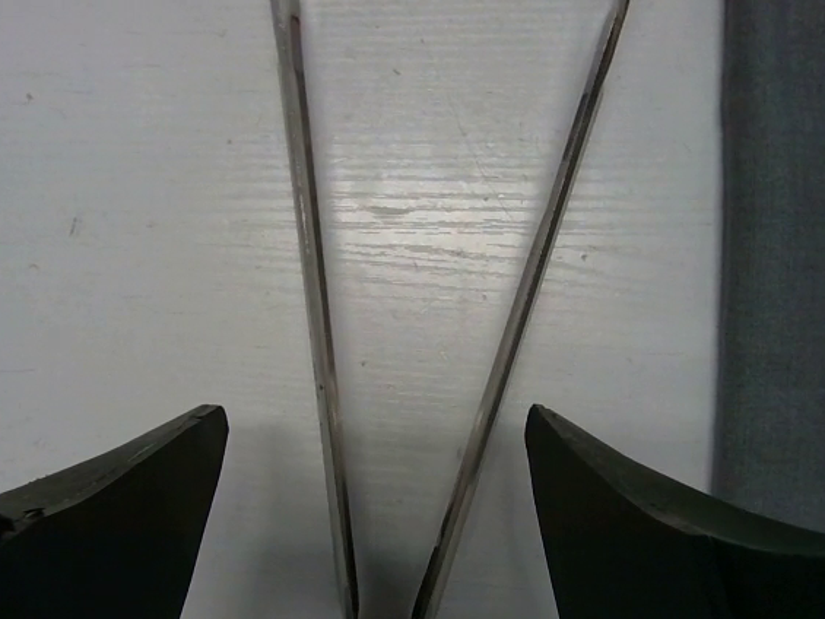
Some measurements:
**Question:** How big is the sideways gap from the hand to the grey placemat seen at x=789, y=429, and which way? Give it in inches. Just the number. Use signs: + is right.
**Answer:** 4.8

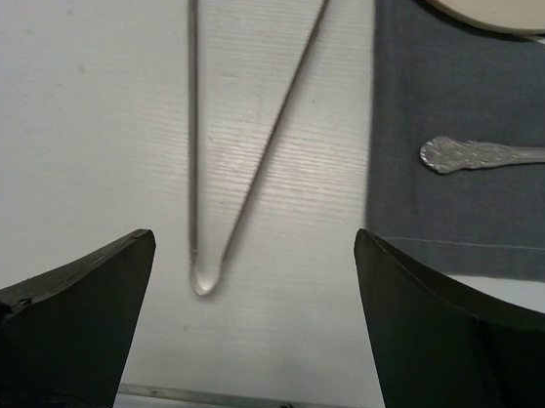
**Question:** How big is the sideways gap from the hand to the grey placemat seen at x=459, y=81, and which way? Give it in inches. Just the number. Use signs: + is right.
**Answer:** 5.4

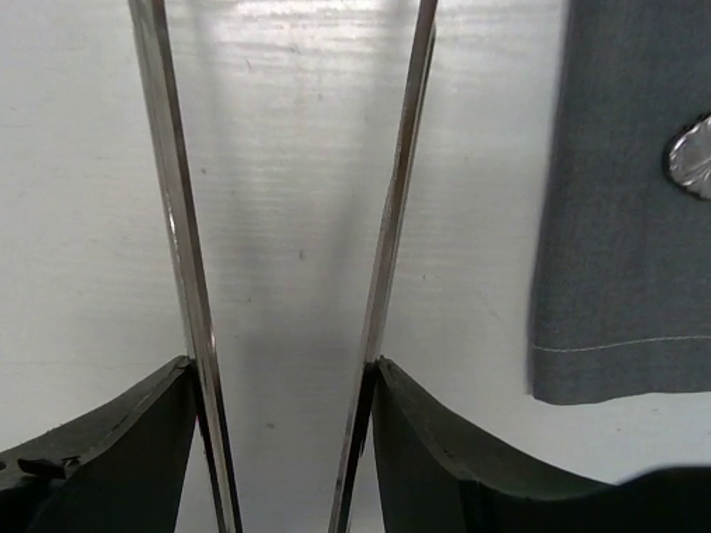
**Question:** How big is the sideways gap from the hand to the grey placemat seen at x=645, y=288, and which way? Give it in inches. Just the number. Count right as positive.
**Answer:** 4.6

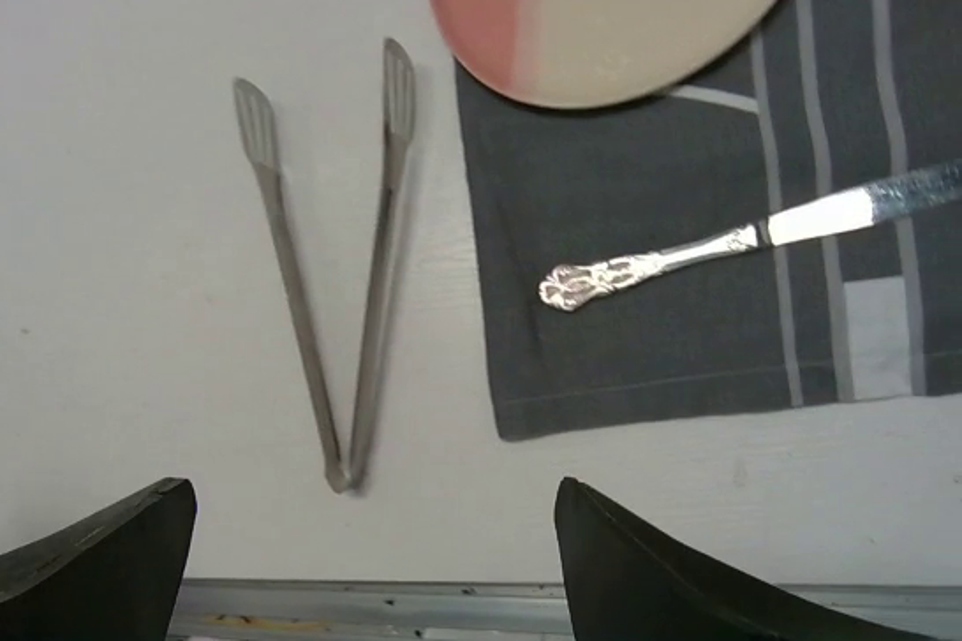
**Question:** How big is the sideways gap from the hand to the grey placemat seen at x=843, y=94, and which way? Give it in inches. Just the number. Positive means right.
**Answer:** 8.5

